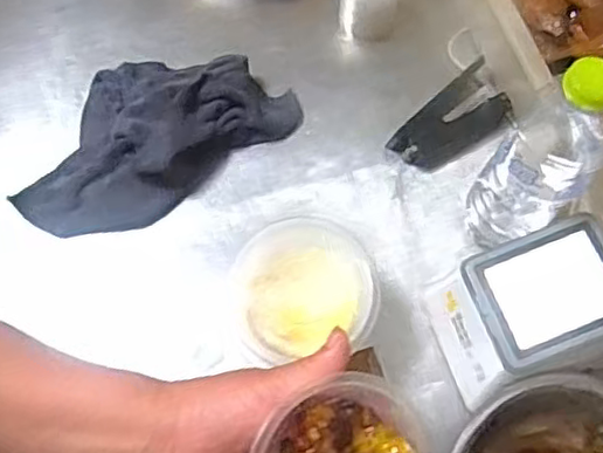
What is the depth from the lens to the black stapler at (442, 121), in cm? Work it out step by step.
Edge pixels: (385, 148), (485, 64)
Physical size across the line of sight ~ 11.9 cm
Size in pixels = sqrt((485 - 385)**2 + (148 - 64)**2) = 131 px
Focal length ~ 730 px
Distance = focal length * physical size / size in pixels = 730 * 11.9 / 131 = 66.3 cm
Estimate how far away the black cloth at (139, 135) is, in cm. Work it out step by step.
Edge pixels: (19, 213), (249, 64)
Physical size across the line of sight ~ 23.4 cm
Size in pixels = sqrt((249 - 19)**2 + (213 - 64)**2) = 274 px
Distance = focal length * physical size / size in pixels = 730 * 23.4 / 274 = 62.3 cm
